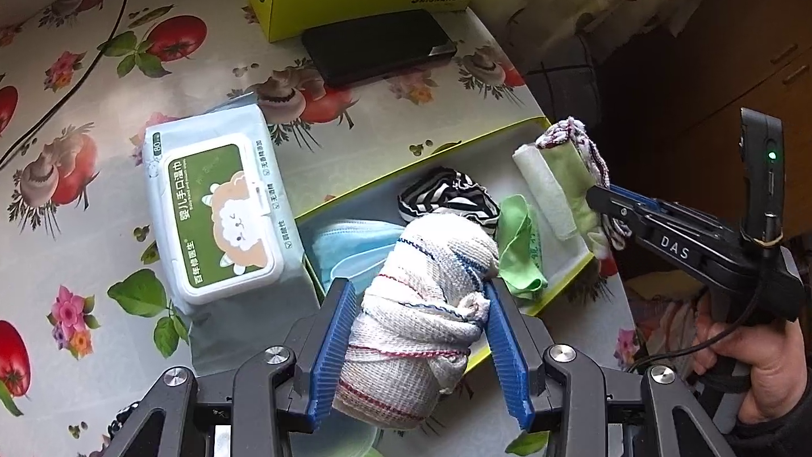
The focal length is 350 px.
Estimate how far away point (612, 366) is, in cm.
32.2
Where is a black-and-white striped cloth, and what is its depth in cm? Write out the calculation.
Pixel: (452, 195)
Endpoints: (403, 190), (497, 206)
Size in the image = √((497 − 403)² + (206 − 190)²) = 95 px
True size ≈ 7.7 cm
Depth = focal length × true size ÷ size in the image = 350 × 7.7 ÷ 95 = 28.4 cm
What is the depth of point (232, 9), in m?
0.30
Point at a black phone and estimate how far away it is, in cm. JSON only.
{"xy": [380, 45], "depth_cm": 33.8}
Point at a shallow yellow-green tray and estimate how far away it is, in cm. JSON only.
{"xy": [355, 198], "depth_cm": 25.6}
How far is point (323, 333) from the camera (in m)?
0.09
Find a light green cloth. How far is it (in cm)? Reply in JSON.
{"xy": [523, 249], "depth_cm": 26.8}
